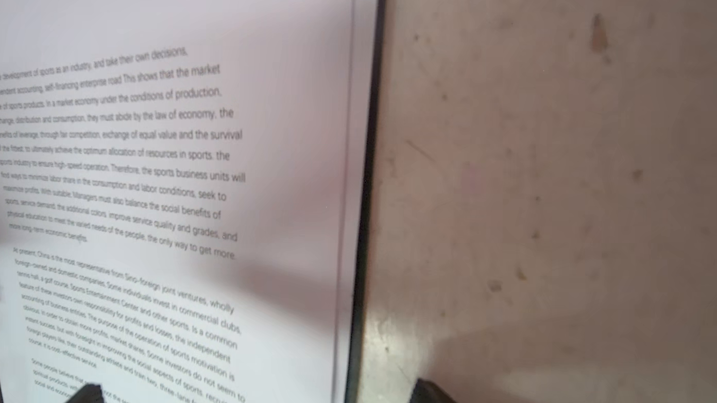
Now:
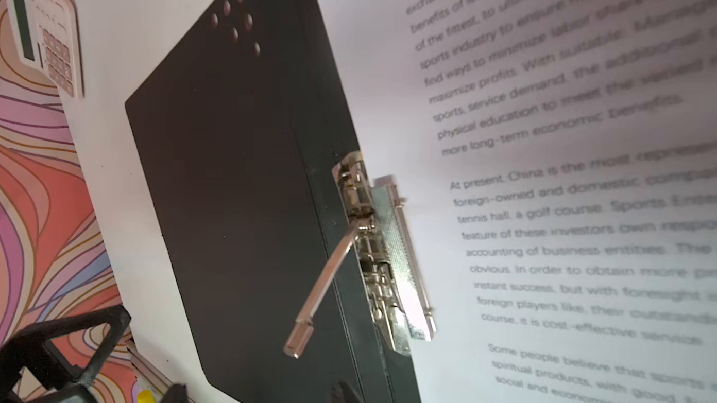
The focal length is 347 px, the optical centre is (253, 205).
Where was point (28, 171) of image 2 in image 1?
out of view
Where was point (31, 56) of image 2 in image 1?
out of view
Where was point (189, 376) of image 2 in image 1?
out of view
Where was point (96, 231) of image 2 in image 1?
out of view
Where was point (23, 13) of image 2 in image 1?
out of view
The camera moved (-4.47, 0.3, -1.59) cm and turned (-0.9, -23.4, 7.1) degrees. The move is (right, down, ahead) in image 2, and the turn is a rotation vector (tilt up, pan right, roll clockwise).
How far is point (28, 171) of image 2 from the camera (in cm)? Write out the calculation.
Match in image 1: out of view, so can't triangulate
Estimated depth: about 60.5 cm
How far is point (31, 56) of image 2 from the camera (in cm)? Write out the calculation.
Match in image 1: out of view, so can't triangulate
Estimated depth: about 50.7 cm
